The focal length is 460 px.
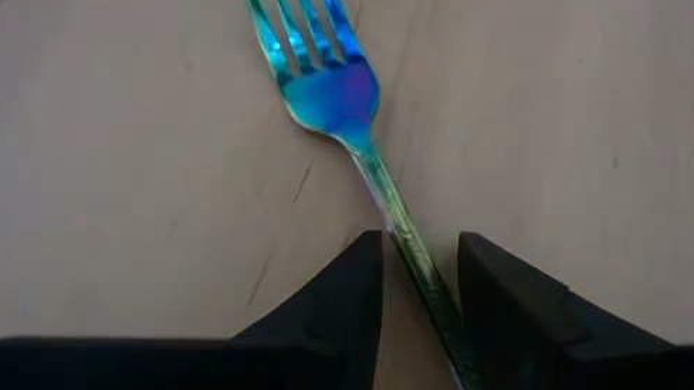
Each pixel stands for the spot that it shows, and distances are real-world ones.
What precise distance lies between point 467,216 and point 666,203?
0.053m

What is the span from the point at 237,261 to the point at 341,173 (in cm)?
3.3

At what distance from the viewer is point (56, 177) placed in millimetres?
118

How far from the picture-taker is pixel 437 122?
0.119m

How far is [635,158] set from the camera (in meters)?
0.115

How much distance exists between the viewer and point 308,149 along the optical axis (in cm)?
11.8

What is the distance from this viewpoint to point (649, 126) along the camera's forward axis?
11.7 centimetres

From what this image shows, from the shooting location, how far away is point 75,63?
126 mm

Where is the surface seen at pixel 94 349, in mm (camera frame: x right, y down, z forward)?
(-19, 12, 37)

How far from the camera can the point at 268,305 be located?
109 mm

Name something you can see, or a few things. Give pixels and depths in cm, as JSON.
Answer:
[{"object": "blue-teal fork", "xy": [332, 81], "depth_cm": 11.7}]

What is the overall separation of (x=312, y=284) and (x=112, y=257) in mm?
61

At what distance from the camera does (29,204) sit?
117mm

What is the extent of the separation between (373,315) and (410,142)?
1.85 inches

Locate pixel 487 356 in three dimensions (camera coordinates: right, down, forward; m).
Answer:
(0.026, 0.030, 0.085)
